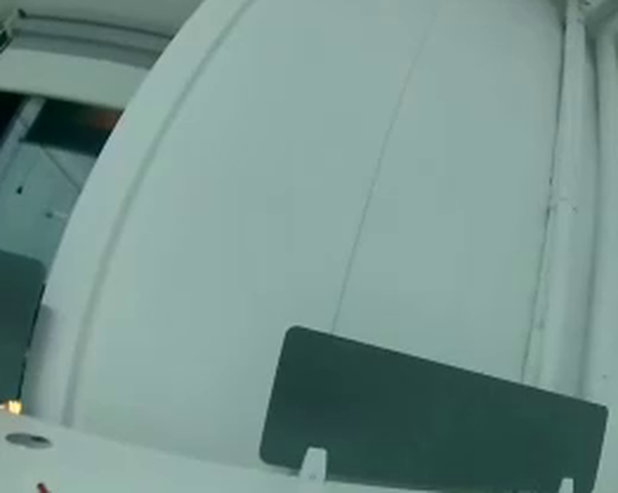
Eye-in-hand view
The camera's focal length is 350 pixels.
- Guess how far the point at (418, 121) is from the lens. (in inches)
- Roughly 37.6 inches.
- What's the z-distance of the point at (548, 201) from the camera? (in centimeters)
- Roughly 95.1 centimeters.
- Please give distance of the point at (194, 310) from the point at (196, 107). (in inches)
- Roughly 18.2 inches.
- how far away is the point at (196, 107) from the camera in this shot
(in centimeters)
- Roughly 87.7 centimeters.
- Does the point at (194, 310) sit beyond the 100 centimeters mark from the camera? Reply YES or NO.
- NO.
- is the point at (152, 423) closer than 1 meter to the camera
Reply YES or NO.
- YES.
